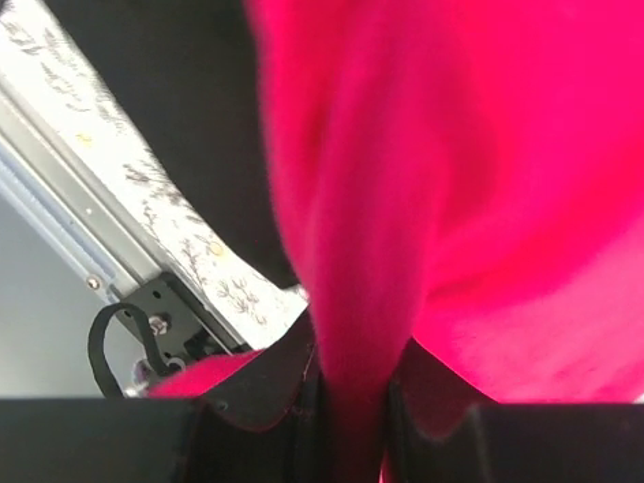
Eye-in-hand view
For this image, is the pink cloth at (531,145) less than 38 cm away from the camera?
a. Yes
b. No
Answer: a
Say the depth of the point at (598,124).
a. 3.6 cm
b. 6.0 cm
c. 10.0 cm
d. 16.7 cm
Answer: d
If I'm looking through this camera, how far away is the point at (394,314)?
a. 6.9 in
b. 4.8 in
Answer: b
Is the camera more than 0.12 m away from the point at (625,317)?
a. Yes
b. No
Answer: a
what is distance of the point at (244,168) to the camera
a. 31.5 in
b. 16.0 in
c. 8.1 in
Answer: c
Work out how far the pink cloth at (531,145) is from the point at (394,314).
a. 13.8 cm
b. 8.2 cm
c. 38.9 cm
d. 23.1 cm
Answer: b
